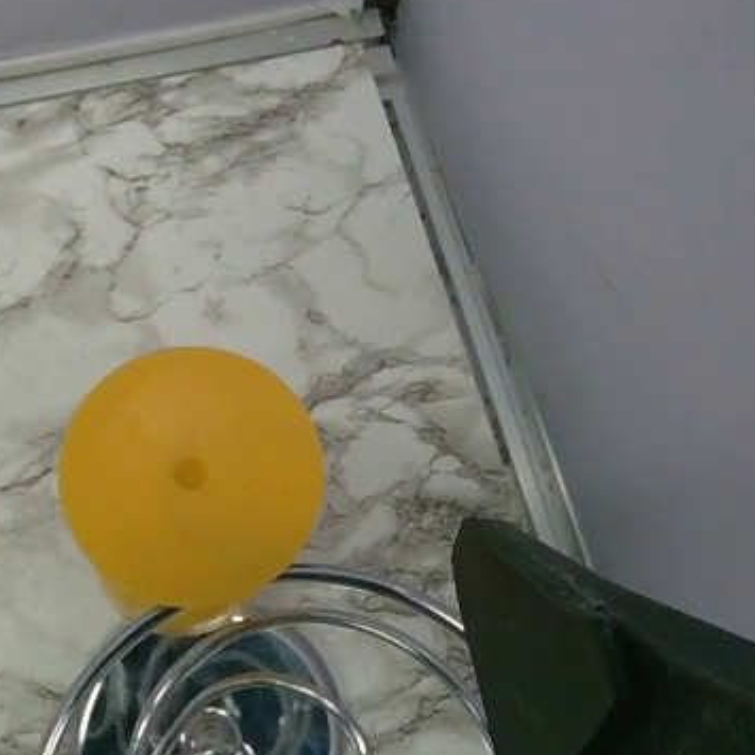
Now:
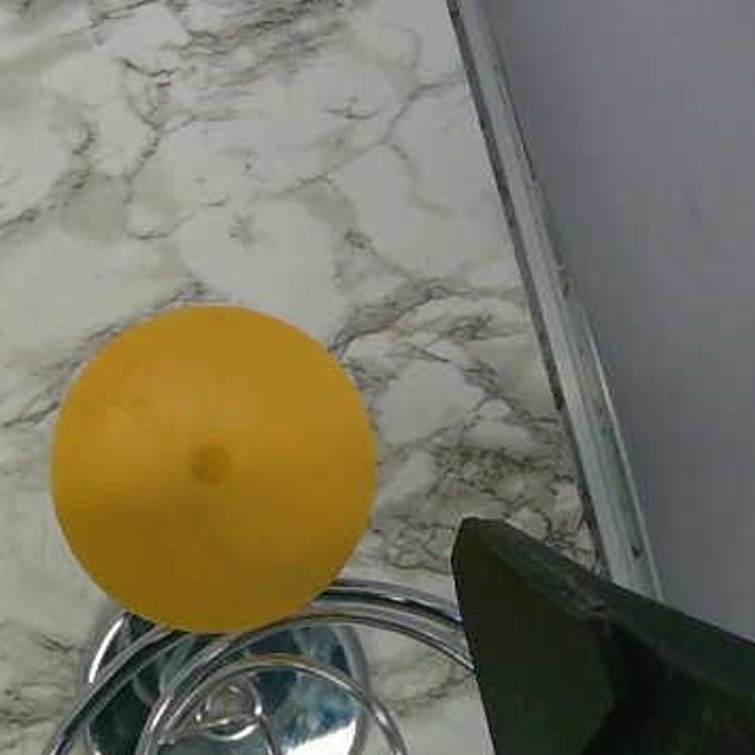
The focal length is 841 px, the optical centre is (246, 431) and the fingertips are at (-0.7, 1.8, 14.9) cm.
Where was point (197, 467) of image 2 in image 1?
[179, 476]
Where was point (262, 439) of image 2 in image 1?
[234, 451]
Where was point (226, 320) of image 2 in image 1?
[202, 356]
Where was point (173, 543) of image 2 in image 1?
[162, 537]
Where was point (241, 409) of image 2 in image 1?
[215, 427]
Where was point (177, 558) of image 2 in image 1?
[166, 550]
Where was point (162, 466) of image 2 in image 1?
[150, 476]
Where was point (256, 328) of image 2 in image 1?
[228, 363]
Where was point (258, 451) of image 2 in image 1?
[230, 461]
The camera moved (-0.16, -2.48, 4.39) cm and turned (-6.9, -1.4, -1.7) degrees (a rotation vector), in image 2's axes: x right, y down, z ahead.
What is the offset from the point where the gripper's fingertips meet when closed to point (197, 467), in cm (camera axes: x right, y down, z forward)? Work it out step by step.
In image 1: (179, 476)
Lens distortion: small
Without the rotation = (179, 476) rotated by (6.9, 1.4, 1.7) degrees = (200, 373)
Parallax in y = 373 - 467 = -94 px
Pixels from centre = 373 - 431 = -58 px
Depth = (focal length * move down - pixels from centre * move ahead) / parallax = (841 * (-2.48) - (-58) * 4.39) / (-94) = (-2085.68 - (-254.62)) / (-94) = -1831.06 / (-94) = 19.5 cm
Right of the camera = (x - centre x) * depth / focal length = (197 - 246) * 19.5 / 841 = -1.1 cm
Down from the camera = (y - centre y) * depth / focal length = (467 - 431) * 19.5 / 841 = 0.8 cm
Offset = (right, down, depth) - fingertips = (-1.1, 0.8, 19.5) - (-0.7, 1.8, 14.9) = (-0.4, -1.0, 4.6) cm
Is that point where the fingertips would close? no
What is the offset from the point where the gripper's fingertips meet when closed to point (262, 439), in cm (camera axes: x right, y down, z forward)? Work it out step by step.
In image 1: (234, 451)
Lens distortion: small
Without the rotation = (234, 451) rotated by (6.9, 1.4, 1.7) degrees = (255, 349)
Parallax in y = 349 - 439 = -90 px
Pixels from centre = 349 - 431 = -82 px
Depth = (focal length * move down - pixels from centre * move ahead) / parallax = (841 * (-2.48) - (-82) * 4.39) / (-90) = (-2085.68 - (-359.98)) / (-90) = -1725.7 / (-90) = 19.2 cm
Right of the camera = (x - centre x) * depth / focal length = (262 - 246) * 19.2 / 841 = 0.4 cm
Down from the camera = (y - centre y) * depth / focal length = (439 - 431) * 19.2 / 841 = 0.2 cm
Offset = (right, down, depth) - fingertips = (0.4, 0.2, 19.2) - (-0.7, 1.8, 14.9) = (1.1, -1.6, 4.3) cm
Is that point where the fingertips would close? no
